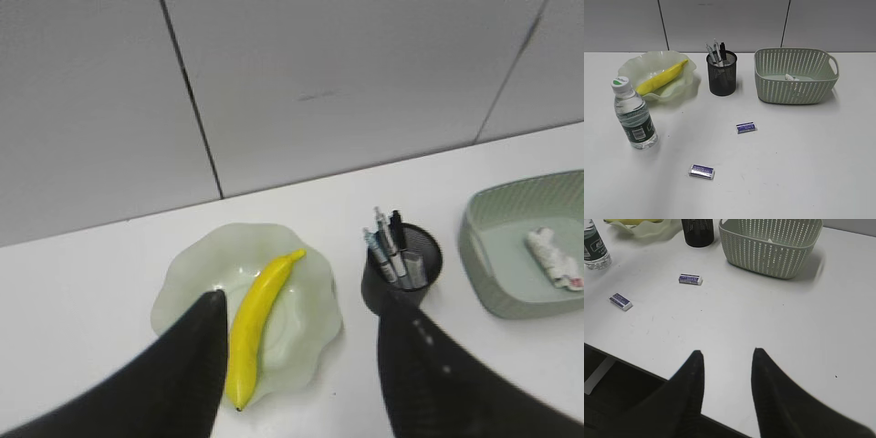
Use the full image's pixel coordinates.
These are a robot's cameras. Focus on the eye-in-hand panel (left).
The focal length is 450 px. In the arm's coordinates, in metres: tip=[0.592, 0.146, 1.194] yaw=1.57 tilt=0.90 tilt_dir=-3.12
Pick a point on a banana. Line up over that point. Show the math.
Banana: pixel (260, 320)
Where the gripper would land: (308, 437)
Gap right in the picture ≈ -0.054 m
Gap up in the picture ≈ 0.116 m
Picture right, in the arm's axes = (cos(yaw), sin(yaw)) = (cos(1.57), sin(1.57)) = (0.001, 1.000)
Picture up, in the arm's axes = (-sin(yaw), cos(yaw)) = (-1.000, 0.001)
Move = gap right · picture right + gap up · picture up = -0.054 · (0.001, 1.000) + 0.116 · (-1.000, 0.001) = (-0.116, -0.054) m
Target = tip + move = (0.592, 0.146) + (-0.116, -0.054) = (0.476, 0.092) m
Length of the move = √((-0.116)² + (-0.054)²) = 0.128 m
Lined up before the move (within 0.02 m)? 0.128 ≥ 0.02, so no
